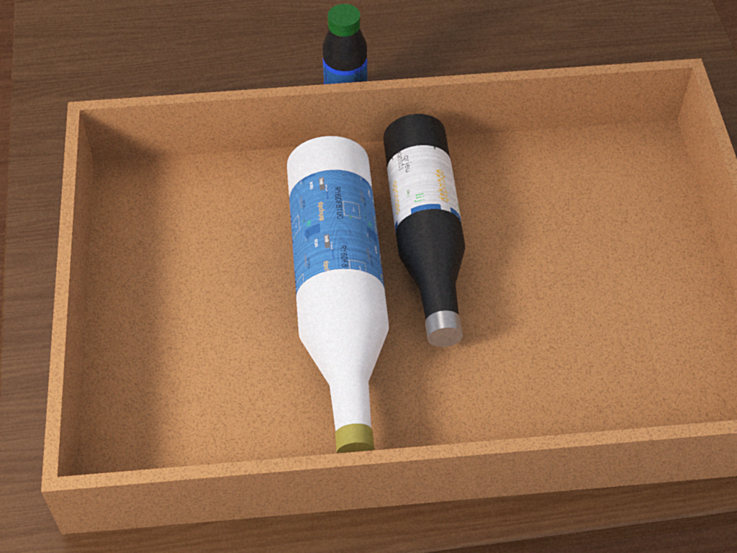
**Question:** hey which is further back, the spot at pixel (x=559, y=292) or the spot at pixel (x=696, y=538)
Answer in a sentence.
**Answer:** The spot at pixel (x=696, y=538) is further away.

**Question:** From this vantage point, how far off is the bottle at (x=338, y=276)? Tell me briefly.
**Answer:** Maybe 103.3 cm.

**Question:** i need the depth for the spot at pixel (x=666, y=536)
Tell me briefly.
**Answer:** Roughly 165.3 cm from the viewpoint.

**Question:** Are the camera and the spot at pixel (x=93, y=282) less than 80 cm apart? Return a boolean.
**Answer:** False

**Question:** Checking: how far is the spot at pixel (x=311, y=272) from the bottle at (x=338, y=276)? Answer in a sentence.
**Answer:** The distance is about 2.7 cm.

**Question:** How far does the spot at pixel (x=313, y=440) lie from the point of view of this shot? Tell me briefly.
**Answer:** 102.9 cm.

